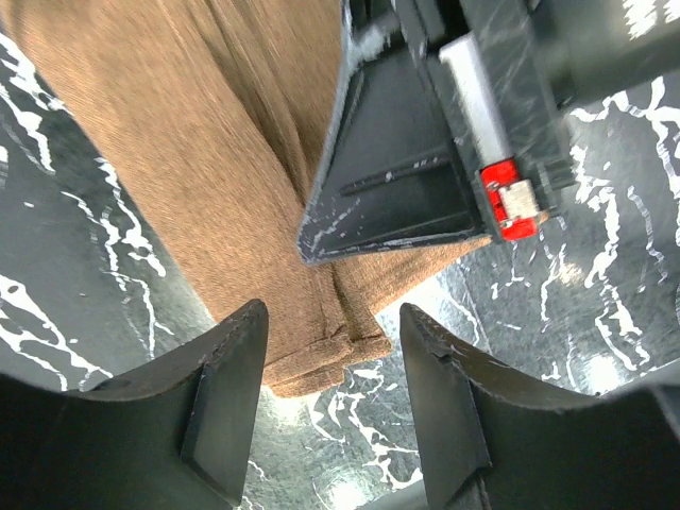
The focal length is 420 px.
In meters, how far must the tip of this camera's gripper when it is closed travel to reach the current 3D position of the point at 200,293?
0.074

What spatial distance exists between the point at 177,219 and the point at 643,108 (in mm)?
237

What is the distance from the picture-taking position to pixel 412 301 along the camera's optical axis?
22.3 cm

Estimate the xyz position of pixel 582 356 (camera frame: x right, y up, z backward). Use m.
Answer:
(0.140, -0.057, -0.239)

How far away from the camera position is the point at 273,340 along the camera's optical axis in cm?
18.7

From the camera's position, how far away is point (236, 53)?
0.179 m

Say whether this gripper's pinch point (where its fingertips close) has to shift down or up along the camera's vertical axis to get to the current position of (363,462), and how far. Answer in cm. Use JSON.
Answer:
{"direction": "down", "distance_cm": 10.0}

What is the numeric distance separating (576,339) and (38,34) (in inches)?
11.72

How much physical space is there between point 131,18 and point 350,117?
0.350ft

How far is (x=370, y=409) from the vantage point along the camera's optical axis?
23.3 centimetres

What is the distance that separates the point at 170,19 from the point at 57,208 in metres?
0.104

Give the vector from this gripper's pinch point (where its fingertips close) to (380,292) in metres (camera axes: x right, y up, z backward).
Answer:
(0.022, 0.002, -0.065)

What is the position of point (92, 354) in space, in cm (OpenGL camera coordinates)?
(-12.9, -5.0, -21.4)

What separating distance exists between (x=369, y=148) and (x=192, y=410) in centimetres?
9.5

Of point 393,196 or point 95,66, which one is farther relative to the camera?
point 95,66

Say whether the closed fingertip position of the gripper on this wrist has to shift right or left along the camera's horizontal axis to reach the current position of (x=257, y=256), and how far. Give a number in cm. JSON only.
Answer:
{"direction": "left", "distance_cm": 3.5}

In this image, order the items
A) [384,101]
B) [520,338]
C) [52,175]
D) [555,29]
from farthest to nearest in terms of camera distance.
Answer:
[520,338], [52,175], [384,101], [555,29]

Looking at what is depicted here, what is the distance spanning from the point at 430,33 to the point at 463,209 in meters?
0.050

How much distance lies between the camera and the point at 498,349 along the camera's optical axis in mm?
233

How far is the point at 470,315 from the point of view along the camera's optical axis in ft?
0.745

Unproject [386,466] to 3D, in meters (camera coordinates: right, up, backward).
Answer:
(0.026, -0.122, -0.242)

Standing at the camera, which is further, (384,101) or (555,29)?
(384,101)

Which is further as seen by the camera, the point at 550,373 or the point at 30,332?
the point at 550,373

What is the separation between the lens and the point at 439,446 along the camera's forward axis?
0.306ft

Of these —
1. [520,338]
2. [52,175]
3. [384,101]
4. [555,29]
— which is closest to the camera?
[555,29]

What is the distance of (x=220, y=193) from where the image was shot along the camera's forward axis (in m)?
0.176

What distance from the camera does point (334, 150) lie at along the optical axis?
0.141 meters
